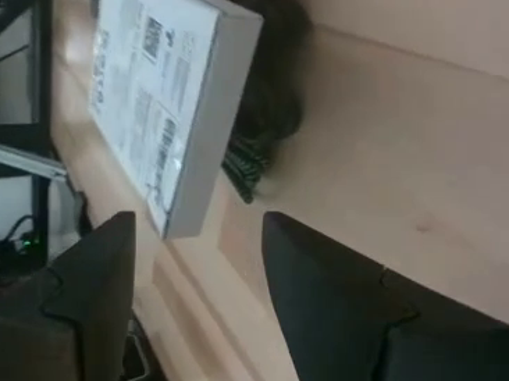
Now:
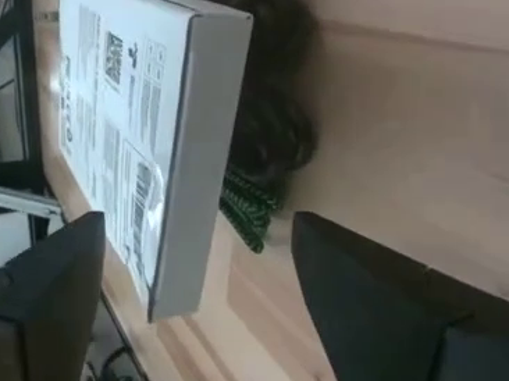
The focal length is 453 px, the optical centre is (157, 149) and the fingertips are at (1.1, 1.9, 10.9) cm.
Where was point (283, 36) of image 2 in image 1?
[284, 34]
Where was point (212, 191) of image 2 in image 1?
[218, 151]
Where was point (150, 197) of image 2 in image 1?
[174, 145]
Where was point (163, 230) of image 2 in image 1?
[181, 172]
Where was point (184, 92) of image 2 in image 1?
[208, 70]
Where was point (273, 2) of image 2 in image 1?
[279, 5]
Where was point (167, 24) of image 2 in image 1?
[199, 18]
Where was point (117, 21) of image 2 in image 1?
[158, 10]
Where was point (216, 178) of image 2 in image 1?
[222, 142]
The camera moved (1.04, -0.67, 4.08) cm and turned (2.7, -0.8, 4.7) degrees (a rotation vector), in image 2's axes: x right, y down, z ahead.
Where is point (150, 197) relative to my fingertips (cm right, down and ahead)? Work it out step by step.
In image 1: (174, 145)
Lens distortion: small
Corrected for the turn = (174, 145) rotated by (-2.7, 0.8, -4.7) degrees = (181, 165)
Shift in y = 165 - 197 = -32 px
Pixels from centre = 165 - 149 = 16 px
Depth = (focal length * move down - pixels from centre * move ahead) / shift = (453 * (-0.67) - 16 * 4.08) / (-32) = (-303.51 - 65.28) / (-32) = -368.79 / (-32) = 11.5 cm
Right of the camera = (x - centre x) * depth / focal length = (150 - 157) * 11.5 / 453 = -0.2 cm
Down from the camera = (y - centre y) * depth / focal length = (197 - 149) * 11.5 / 453 = 1.2 cm
From the fingertips = (right, down, depth) - fingertips = (-0.2, 1.2, 11.5) - (1.1, 1.9, 10.9) = (-1.3, -0.7, 0.6) cm
Between the fingers? maybe
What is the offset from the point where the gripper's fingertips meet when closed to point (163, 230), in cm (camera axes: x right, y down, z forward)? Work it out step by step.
In image 1: (181, 172)
Lens distortion: small
Corrected for the turn = (181, 172) rotated by (-2.7, 0.8, -4.7) degrees = (190, 191)
Shift in y = 191 - 230 = -39 px
Pixels from centre = 191 - 149 = 42 px
Depth = (focal length * move down - pixels from centre * move ahead) / shift = (453 * (-0.67) - 42 * 4.08) / (-39) = (-303.51 - 171.36) / (-39) = -474.87 / (-39) = 12.2 cm
Right of the camera = (x - centre x) * depth / focal length = (163 - 157) * 12.2 / 453 = 0.2 cm
Down from the camera = (y - centre y) * depth / focal length = (230 - 149) * 12.2 / 453 = 2.2 cm
From the fingertips = (right, down, depth) - fingertips = (0.2, 2.2, 12.2) - (1.1, 1.9, 10.9) = (-0.9, 0.3, 1.3) cm
Between the fingers? maybe
